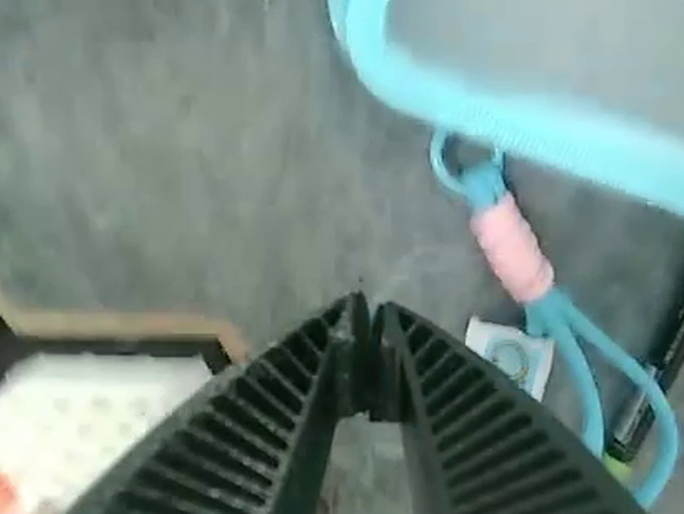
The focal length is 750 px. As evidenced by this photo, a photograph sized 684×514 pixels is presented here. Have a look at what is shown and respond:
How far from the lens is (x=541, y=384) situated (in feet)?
0.762

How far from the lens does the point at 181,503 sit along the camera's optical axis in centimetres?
9.0

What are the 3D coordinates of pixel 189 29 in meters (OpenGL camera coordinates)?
(-0.039, 0.058, -0.195)

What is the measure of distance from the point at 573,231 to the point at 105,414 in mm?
141

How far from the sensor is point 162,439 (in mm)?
99

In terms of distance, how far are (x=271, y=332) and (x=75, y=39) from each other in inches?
3.76

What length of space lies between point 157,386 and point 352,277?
0.199 feet

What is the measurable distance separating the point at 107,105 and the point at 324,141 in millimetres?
56

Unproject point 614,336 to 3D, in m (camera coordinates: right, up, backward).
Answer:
(0.084, -0.025, -0.228)

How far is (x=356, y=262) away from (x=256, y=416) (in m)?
0.119

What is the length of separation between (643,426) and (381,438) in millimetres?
84

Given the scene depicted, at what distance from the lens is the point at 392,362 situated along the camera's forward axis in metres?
0.125

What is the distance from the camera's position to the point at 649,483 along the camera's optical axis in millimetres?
243

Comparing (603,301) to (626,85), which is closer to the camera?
(626,85)

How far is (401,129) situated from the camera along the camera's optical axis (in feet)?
0.668

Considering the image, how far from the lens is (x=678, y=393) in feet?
0.772

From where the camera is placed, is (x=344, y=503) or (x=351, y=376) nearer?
(x=351, y=376)

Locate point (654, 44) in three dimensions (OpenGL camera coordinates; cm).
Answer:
(8.5, 5.8, -19.4)

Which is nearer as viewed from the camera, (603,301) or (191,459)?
(191,459)

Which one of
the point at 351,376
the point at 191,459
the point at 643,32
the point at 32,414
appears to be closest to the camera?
the point at 191,459

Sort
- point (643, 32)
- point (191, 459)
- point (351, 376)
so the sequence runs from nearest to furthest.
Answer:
point (191, 459) → point (351, 376) → point (643, 32)

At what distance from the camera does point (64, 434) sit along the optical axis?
222 millimetres

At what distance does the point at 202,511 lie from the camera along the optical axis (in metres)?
0.088
